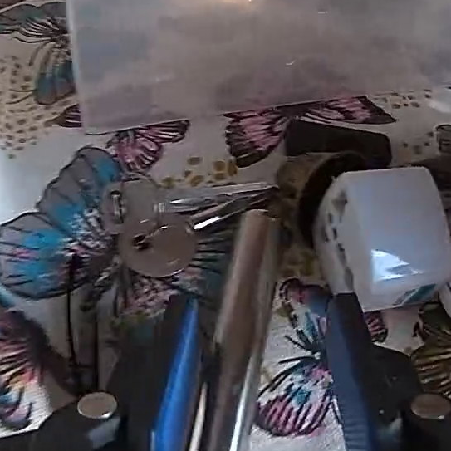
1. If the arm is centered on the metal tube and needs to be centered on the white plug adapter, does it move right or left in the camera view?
right
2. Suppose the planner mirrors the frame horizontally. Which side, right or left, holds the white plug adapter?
left
